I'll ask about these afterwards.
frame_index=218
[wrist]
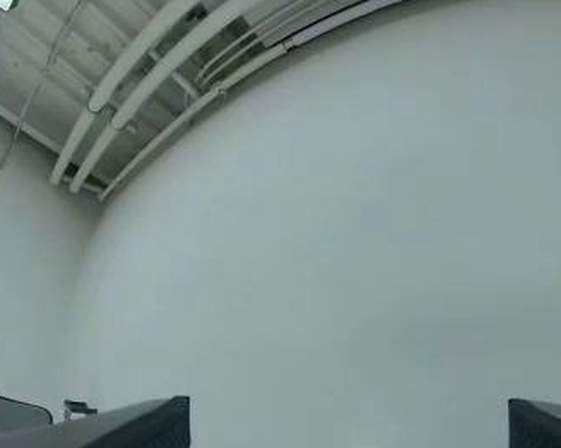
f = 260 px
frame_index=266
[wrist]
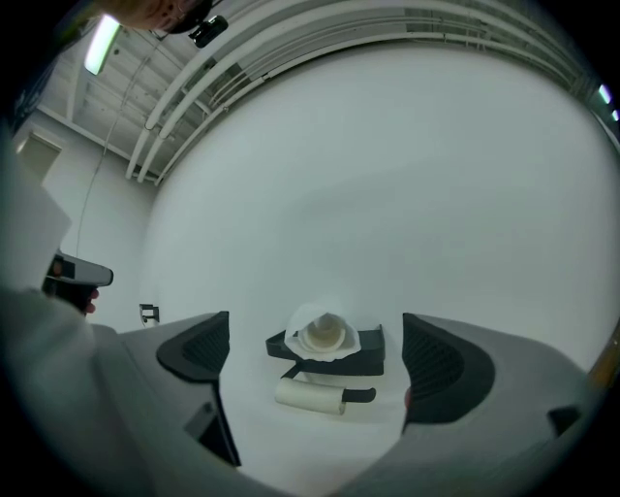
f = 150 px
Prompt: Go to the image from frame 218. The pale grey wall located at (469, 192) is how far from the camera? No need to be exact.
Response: It's roughly 341 mm from the lens.

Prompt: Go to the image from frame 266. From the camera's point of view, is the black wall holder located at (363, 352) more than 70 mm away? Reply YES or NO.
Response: YES

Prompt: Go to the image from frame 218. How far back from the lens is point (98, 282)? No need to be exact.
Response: About 1274 mm.

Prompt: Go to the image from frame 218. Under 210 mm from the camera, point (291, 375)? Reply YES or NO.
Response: NO

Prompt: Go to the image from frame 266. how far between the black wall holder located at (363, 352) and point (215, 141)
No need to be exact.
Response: 1213 mm

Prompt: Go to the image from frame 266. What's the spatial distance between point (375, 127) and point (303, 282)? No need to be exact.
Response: I'd say 420 mm.

